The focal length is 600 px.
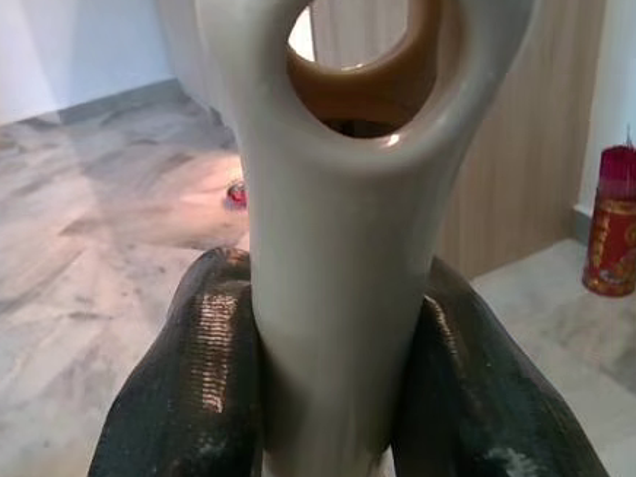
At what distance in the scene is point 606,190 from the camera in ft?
3.760

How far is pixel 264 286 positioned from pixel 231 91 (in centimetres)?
2.3

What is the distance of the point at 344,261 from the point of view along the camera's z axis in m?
0.060

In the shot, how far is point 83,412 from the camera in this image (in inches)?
43.74

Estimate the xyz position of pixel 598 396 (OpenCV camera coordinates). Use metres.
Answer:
(0.472, 0.266, 1.033)

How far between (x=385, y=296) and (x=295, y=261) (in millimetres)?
10

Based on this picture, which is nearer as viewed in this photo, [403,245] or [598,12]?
[403,245]

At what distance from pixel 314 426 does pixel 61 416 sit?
3.874ft

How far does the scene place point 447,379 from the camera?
2.55 inches

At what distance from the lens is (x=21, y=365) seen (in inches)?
48.91

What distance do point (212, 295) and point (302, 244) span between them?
22 millimetres

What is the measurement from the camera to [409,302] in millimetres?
66

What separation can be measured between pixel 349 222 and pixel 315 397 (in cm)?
2.6

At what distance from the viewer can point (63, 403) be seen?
1.134 m

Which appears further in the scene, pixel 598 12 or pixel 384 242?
pixel 598 12

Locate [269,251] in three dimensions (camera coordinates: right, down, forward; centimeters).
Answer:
(-0.6, 0.2, 7.0)

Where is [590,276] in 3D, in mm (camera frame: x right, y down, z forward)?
(554, 77, 1249)

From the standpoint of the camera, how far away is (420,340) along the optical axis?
0.233ft

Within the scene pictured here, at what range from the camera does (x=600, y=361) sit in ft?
3.592
